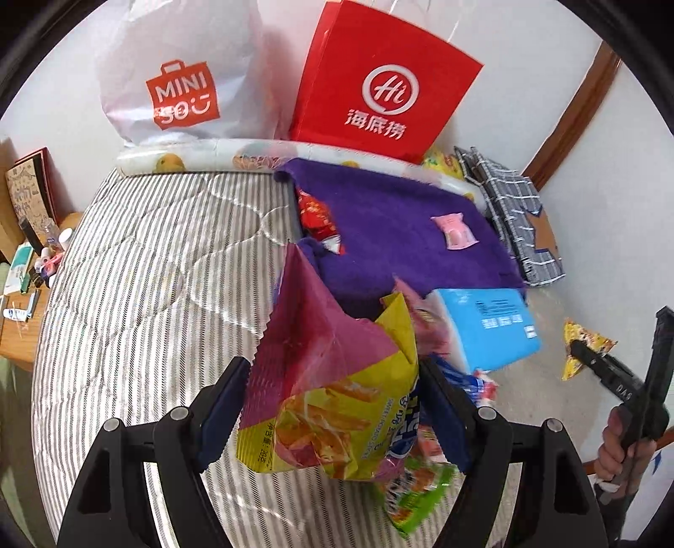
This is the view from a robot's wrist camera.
Taking 71 centimeters as the threshold, is the spot at pixel [263, 118] beyond it from the camera?
Options: No | Yes
No
Is the distance from the camera to the spot at pixel [306, 203] greater than the distance to the spot at pixel [384, 244]?
Options: Yes | No
No
is the spot at pixel [110, 298] more distant from the lens than the spot at pixel [412, 80]
Options: No | Yes
No
What depth would a depth sensor at the camera report for the spot at pixel [536, 404]?
Options: 68 centimeters | 25 centimeters | 42 centimeters
25 centimeters
Camera-to-spot at pixel [343, 80] range?
Options: 38 centimeters | 27 centimeters
27 centimeters
